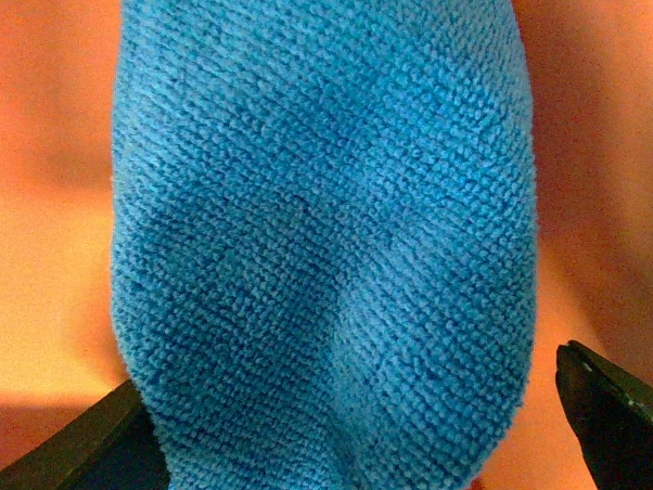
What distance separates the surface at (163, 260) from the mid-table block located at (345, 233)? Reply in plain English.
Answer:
I can't tell, because I don't see any mid-table block.
Locate the towel with one point.
Answer:
(322, 250)
Depth reading at the surface at (365, 292)? Reply in plain English.
Answer:
Measured from the camera, the surface at (365, 292) is 76 mm away.
